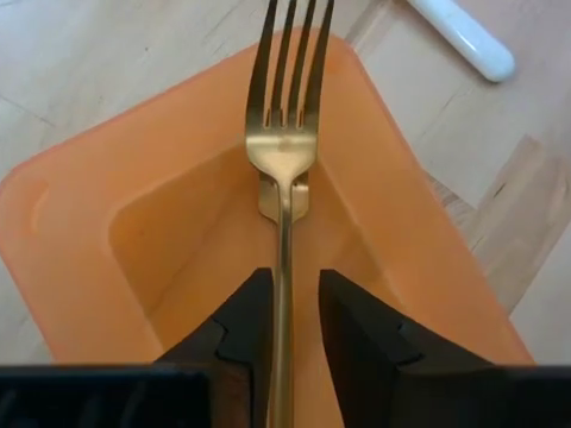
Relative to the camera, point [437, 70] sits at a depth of twenty centimetres.
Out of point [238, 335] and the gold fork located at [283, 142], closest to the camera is point [238, 335].
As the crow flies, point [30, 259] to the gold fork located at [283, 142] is thirteen centimetres.
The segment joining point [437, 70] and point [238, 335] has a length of eighteen centimetres.
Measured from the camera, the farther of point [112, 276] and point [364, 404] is point [112, 276].
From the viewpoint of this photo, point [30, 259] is seventeen centimetres away.
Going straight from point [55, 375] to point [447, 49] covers twenty-two centimetres.
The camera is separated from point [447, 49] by twenty centimetres.
